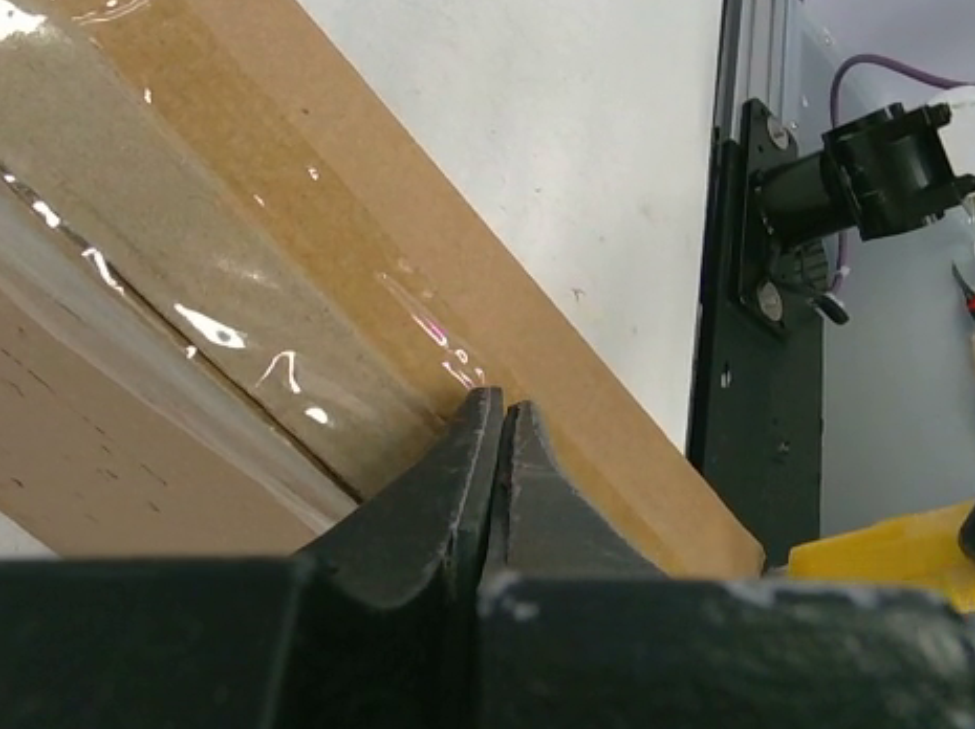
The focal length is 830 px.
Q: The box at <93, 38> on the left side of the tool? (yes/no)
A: Yes
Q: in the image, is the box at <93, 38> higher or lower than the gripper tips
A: Higher
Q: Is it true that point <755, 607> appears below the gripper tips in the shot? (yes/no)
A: Yes
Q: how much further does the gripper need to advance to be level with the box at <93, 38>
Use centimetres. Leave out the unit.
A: 3.0
